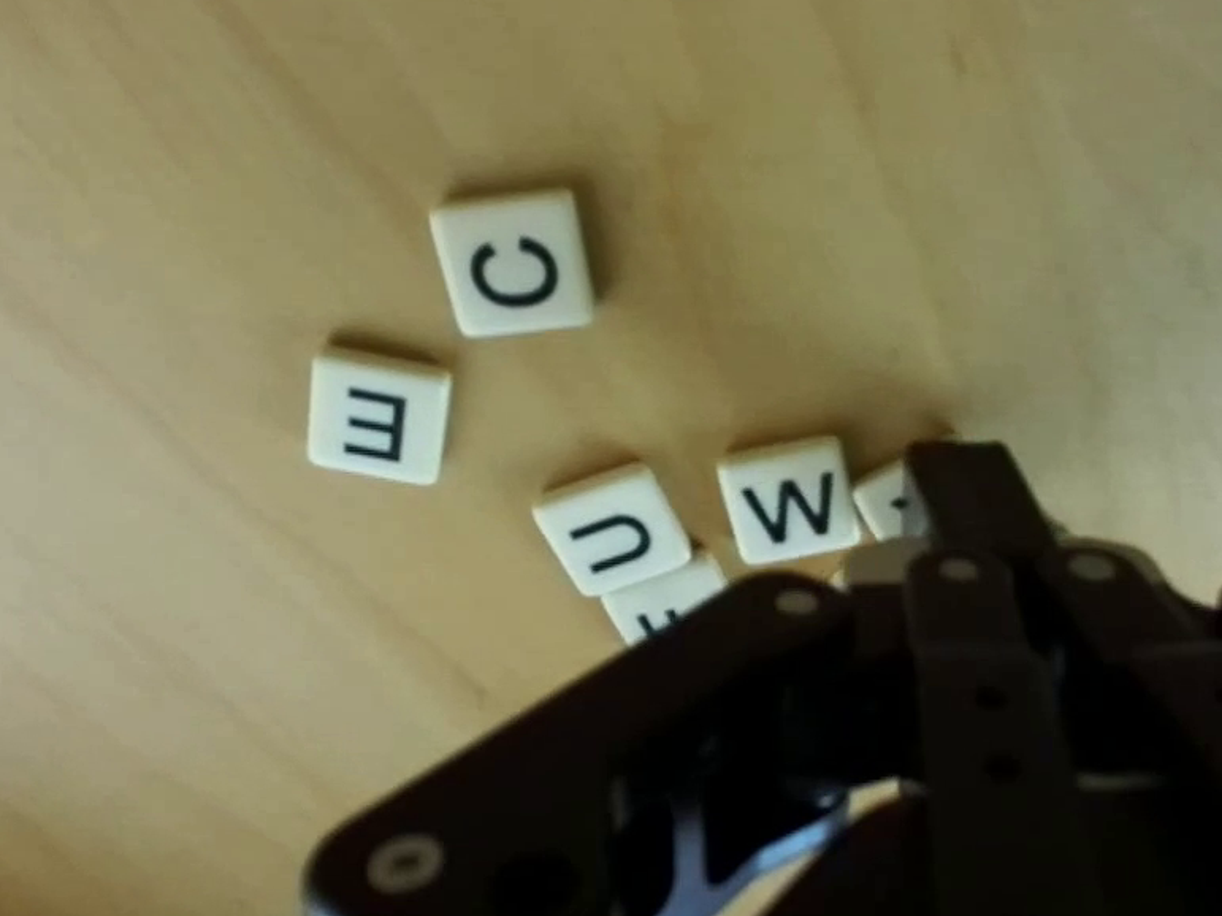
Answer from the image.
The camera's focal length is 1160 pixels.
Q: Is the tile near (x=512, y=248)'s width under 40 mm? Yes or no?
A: yes
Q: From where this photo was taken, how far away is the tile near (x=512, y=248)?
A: 15.1 cm
